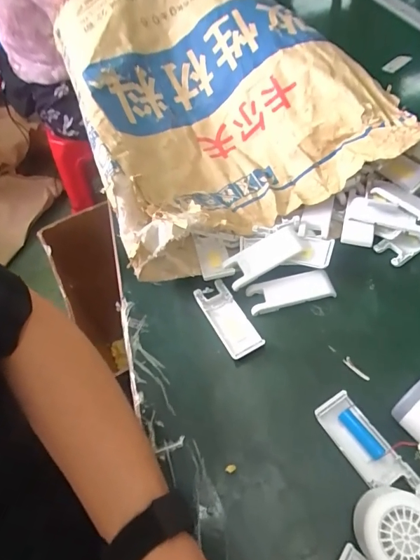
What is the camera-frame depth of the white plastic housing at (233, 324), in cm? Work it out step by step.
Edges: (206, 287), (248, 353)
True size across the view ~ 9.1 cm
Size in pixels = sqrt((248 - 206)**2 + (353 - 287)**2) = 78 px
Focal length ~ 410 px
Depth = focal length * true size / size in pixels = 410 * 9.1 / 78 = 47.8 cm
